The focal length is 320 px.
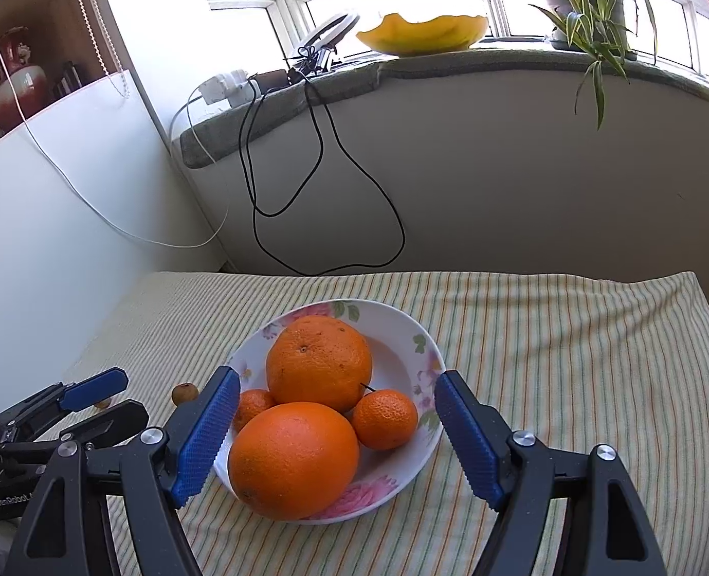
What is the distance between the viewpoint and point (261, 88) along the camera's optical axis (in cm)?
45.1

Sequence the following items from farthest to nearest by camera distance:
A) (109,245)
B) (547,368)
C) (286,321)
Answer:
(109,245) > (286,321) > (547,368)

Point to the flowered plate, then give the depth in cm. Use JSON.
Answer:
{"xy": [428, 349], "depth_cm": 20.8}

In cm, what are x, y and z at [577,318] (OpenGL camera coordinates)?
(18.3, -2.4, -21.1)

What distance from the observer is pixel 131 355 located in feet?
1.13

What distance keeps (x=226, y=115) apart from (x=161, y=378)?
422 mm

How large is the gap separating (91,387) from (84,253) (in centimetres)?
38.2

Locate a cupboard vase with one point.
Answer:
(11, 76)

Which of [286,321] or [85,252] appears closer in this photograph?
[286,321]

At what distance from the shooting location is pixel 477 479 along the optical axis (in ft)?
0.23

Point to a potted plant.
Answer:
[584, 2]

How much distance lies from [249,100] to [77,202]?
0.35 m

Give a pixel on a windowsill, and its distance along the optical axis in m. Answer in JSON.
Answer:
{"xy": [512, 63], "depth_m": 0.272}

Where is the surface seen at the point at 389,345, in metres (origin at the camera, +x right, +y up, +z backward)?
(0.027, -0.043, -0.234)

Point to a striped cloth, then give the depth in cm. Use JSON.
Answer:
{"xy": [563, 356], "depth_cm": 19.8}

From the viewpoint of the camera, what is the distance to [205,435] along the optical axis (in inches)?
3.08

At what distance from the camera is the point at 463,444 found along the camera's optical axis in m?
0.08

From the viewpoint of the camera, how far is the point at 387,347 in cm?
23.4

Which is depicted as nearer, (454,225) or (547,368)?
(547,368)

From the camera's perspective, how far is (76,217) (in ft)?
1.22

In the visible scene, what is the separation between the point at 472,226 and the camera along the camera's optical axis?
0.46m

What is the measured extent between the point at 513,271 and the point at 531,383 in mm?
332
